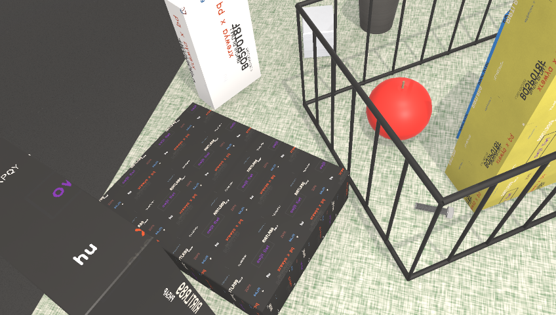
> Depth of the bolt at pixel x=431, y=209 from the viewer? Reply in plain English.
The camera is separated from the bolt at pixel x=431, y=209 by 46.1 centimeters.
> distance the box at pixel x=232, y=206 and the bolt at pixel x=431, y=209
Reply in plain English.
Between the box at pixel x=232, y=206 and the bolt at pixel x=431, y=209, the distance is 22.1 centimeters.
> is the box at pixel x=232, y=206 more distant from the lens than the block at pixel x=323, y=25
No
